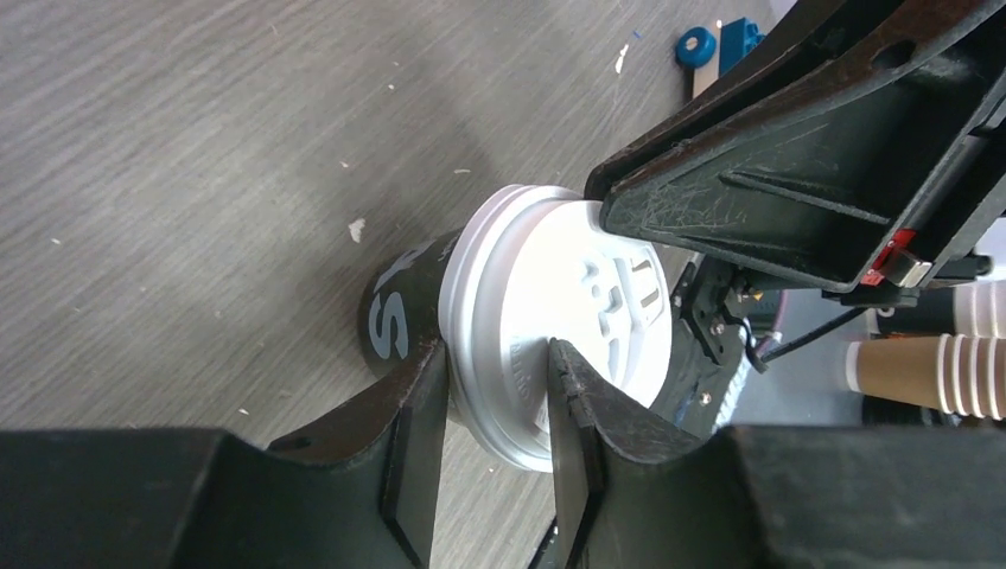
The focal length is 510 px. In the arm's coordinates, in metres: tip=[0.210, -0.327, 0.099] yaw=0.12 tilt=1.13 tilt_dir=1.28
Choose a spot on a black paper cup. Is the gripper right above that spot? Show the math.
Black paper cup: at (396, 317)
Where the gripper would land: (389, 346)
Error right in the picture ≈ -0.003 m
Error up in the picture ≈ 0.011 m
Picture right, in the arm's axes = (cos(yaw), sin(yaw)) = (cos(0.12), sin(0.12)) = (0.993, 0.120)
Picture up, in the arm's axes = (-sin(yaw), cos(yaw)) = (-0.120, 0.993)
Move = error right × picture right + error up × picture up = -0.003 × (0.993, 0.120) + 0.011 × (-0.120, 0.993) = (-0.004, 0.011) m
New position = tip + move = (0.210, -0.327) + (-0.004, 0.011) = (0.206, -0.316) m
Length of the move = √((-0.004)² + 0.011²) = 0.012 m
Lined up (within 0.02 m)? 0.012 < 0.02, so yes
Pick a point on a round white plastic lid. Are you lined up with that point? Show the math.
Round white plastic lid: at (549, 279)
Where the gripper would land: (389, 346)
Error right in the picture ≈ 0.003 m
Error up in the picture ≈ 0.019 m
Picture right, in the arm's axes = (cos(yaw), sin(yaw)) = (cos(0.12), sin(0.12)) = (0.993, 0.120)
Picture up, in the arm's axes = (-sin(yaw), cos(yaw)) = (-0.120, 0.993)
Move = error right × picture right + error up × picture up = 0.003 × (0.993, 0.120) + 0.019 × (-0.120, 0.993) = (0.001, 0.019) m
New position = tip + move = (0.210, -0.327) + (0.001, 0.019) = (0.211, -0.308) m
Length of the move = √(0.001² + 0.019²) = 0.019 m
Lined up (within 0.02 m)? 0.019 < 0.02, so yes
